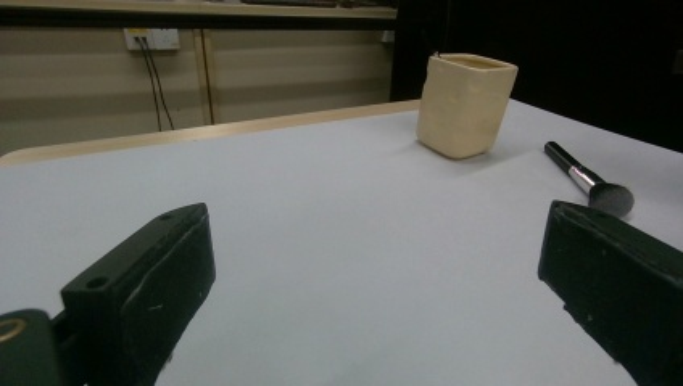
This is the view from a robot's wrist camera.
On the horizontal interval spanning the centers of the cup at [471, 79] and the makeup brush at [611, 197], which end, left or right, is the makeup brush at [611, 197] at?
right
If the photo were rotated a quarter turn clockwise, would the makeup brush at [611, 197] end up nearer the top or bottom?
bottom
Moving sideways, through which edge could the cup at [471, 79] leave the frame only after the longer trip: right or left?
left
